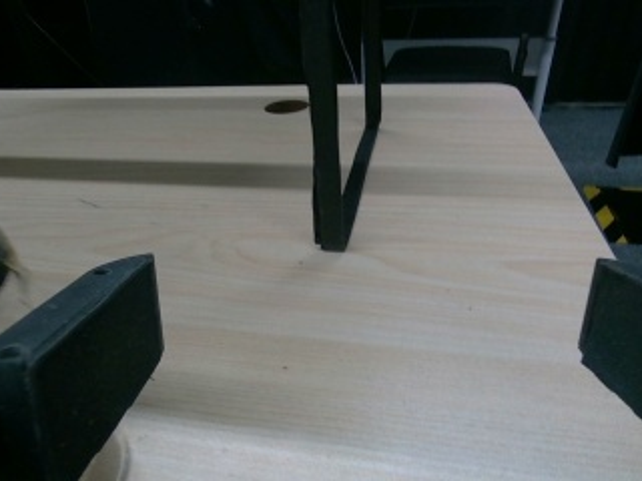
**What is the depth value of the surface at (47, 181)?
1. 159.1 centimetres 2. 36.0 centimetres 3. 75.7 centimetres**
2. 36.0 centimetres

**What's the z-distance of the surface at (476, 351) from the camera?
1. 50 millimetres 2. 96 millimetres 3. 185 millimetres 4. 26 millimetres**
3. 185 millimetres

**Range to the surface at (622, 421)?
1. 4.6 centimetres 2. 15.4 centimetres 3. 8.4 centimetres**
2. 15.4 centimetres

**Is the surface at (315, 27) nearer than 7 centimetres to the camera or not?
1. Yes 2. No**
2. No

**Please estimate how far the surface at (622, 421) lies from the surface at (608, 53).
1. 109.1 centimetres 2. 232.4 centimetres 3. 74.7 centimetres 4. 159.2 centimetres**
2. 232.4 centimetres

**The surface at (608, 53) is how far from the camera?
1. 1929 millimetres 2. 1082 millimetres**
1. 1929 millimetres

